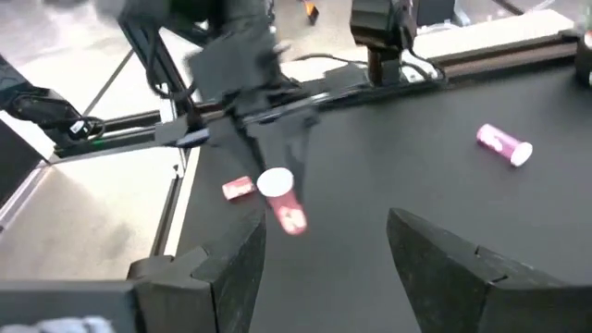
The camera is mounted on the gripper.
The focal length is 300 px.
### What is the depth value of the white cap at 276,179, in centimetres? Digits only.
24.5

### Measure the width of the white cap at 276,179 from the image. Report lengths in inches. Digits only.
1.3

